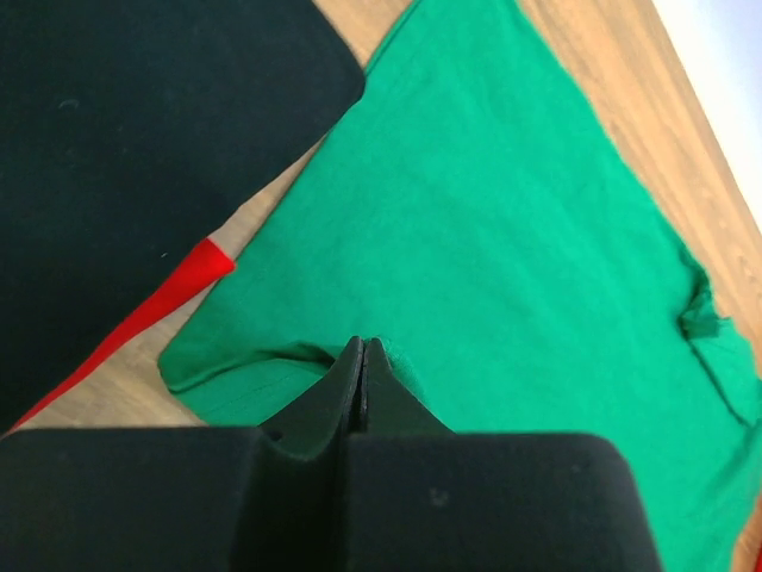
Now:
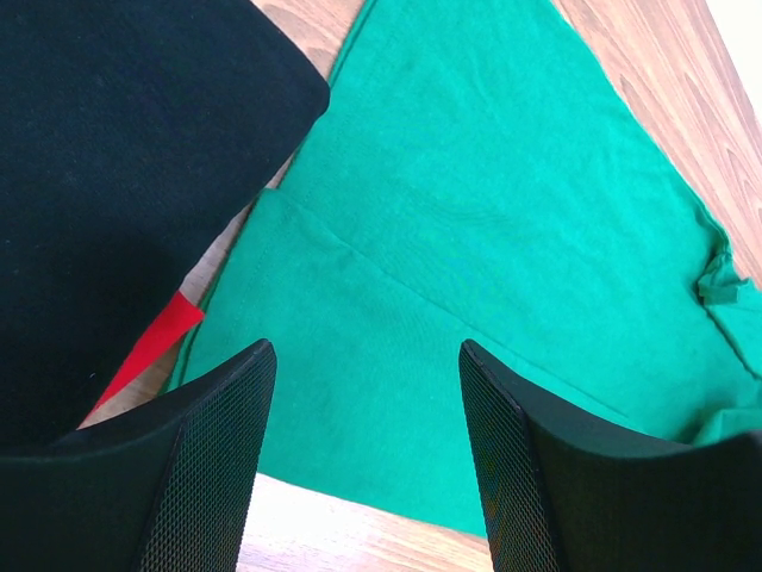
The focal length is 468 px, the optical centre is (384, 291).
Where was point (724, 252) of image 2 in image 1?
[705, 290]
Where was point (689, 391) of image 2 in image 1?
[676, 420]
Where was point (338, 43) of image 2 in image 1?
[368, 55]
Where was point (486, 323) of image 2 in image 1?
[485, 321]
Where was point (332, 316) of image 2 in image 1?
[347, 291]
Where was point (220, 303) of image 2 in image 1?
[250, 262]
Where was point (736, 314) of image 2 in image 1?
[718, 353]
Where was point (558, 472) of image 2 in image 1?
on the gripper
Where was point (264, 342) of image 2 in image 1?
moved
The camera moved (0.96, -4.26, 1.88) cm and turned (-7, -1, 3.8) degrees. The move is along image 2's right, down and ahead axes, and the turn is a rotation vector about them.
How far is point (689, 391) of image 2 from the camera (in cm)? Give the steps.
Match in image 1: (676, 420)
Lens distortion: small
With the camera's turn undone = (676, 420) rotated by (7, 1, -3.8) degrees = (686, 342)
Shift in y = 342 - 391 = -49 px
Pixels from centre = 342 - 291 = 51 px
Depth = (focal length * move down - pixels from centre * move ahead) / shift = (468 * (-4.26) - 51 * 1.88) / (-49) = (-1993.68 - 95.88) / (-49) = -2089.56 / (-49) = 42.6 cm
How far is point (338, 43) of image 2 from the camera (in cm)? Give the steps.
Match in image 1: (368, 55)
Lens distortion: small
With the camera's turn undone = (368, 55) rotated by (7, 1, -3.8) degrees = (357, -20)
Shift in y = -20 - 43 = -63 px
Pixels from centre = -20 - 291 = -311 px
Depth = (focal length * move down - pixels from centre * move ahead) / shift = (468 * (-4.26) - (-311) * 1.88) / (-63) = (-1993.68 - (-584.68)) / (-63) = -1409 / (-63) = 22.4 cm
